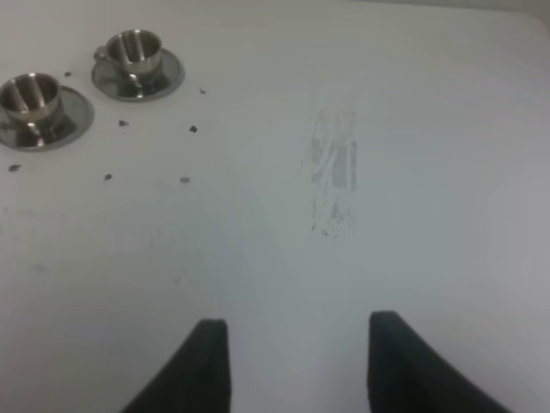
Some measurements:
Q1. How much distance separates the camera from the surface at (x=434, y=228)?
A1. 0.45 m

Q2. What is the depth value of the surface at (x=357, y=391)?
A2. 0.36 m

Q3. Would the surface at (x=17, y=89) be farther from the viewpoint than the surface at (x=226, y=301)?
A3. yes

